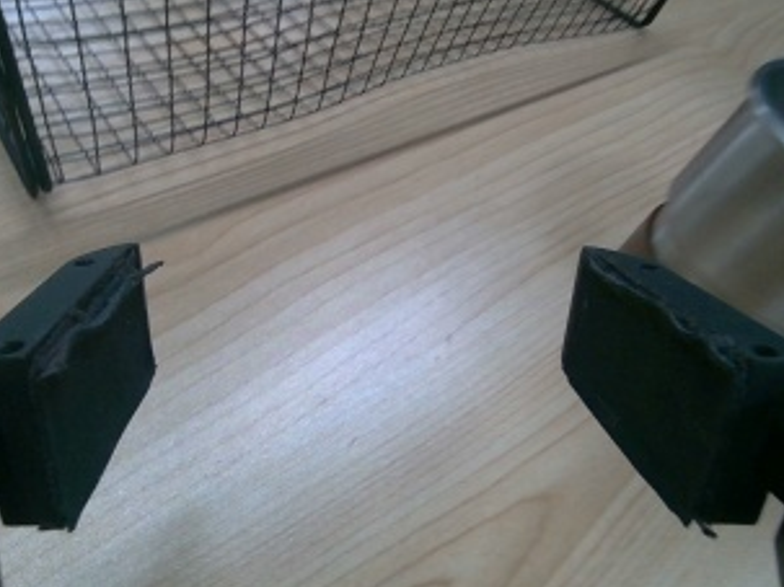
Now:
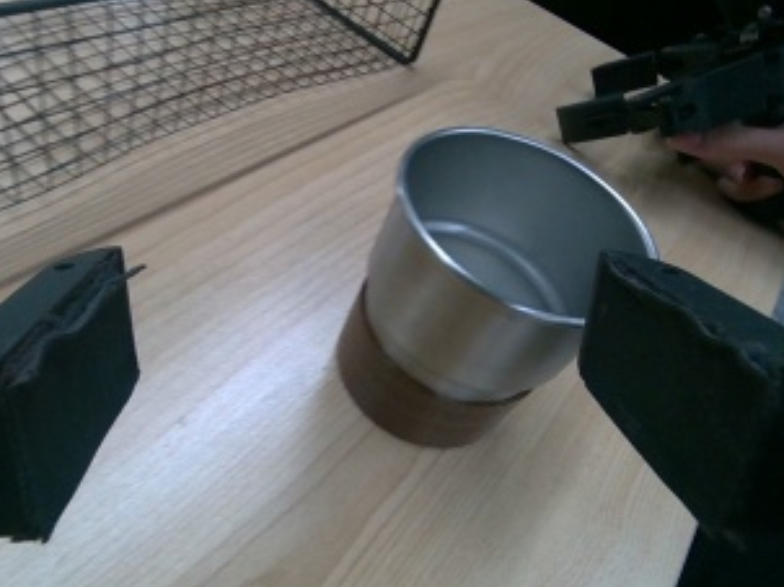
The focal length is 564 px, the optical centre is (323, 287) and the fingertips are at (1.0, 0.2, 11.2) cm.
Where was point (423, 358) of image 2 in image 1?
[733, 291]
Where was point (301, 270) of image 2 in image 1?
[552, 214]
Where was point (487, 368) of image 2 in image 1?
out of view
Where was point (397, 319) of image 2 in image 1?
[712, 249]
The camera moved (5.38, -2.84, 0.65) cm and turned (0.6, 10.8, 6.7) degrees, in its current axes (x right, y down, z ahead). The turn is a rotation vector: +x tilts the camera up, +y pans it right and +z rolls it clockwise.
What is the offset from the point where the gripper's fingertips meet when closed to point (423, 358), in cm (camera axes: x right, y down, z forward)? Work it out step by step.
Match in image 1: (733, 291)
Lens distortion: small
Without the rotation = (733, 291) rotated by (-0.6, -10.8, -6.7) degrees = (587, 259)
Disparity in x = 587 − 423 = 164 px
Pixels from centre = 587 − 323 = 264 px
Depth = (focal length × move right − pixels from centre × move ahead) ÷ disparity = (564 × 5.38 − 264 × 0.65) ÷ 164 = (3034.32 − 171.6) ÷ 164 = 2862.72 ÷ 164 = 17.5 cm
Right of the camera = (x − centre x) × depth ÷ focal length = (423 − 323) × 17.5 ÷ 564 = 3.1 cm
Down from the camera = (y − centre y) × depth ÷ focal length = (358 − 287) × 17.5 ÷ 564 = 2.2 cm
From the fingertips = (right, down, depth) − fingertips = (3.1, 2.2, 17.5) − (1.0, 0.2, 11.2) = (2.1, 2.0, 6.3) cm
Is that point where the fingertips would close? no
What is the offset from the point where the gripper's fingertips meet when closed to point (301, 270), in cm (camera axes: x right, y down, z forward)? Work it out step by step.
Match in image 1: (552, 214)
Lens distortion: small
Without the rotation = (552, 214) rotated by (-0.6, -10.8, -6.7) degrees = (427, 205)
Disparity in x = 427 − 301 = 126 px
Pixels from centre = 427 − 323 = 104 px
Depth = (focal length × move right − pixels from centre × move ahead) ÷ disparity = (564 × 5.38 − 104 × 0.65) ÷ 126 = (3034.32 − 67.6) ÷ 126 = 2966.72 ÷ 126 = 23.5 cm
Right of the camera = (x − centre x) × depth ÷ focal length = (301 − 323) × 23.5 ÷ 564 = -0.9 cm
Down from the camera = (y − centre y) × depth ÷ focal length = (270 − 287) × 23.5 ÷ 564 = -0.7 cm
From the fingertips = (right, down, depth) − fingertips = (-0.9, -0.7, 23.5) − (1.0, 0.2, 11.2) = (-1.9, -0.9, 12.3) cm
Is that point where the fingertips would close? no
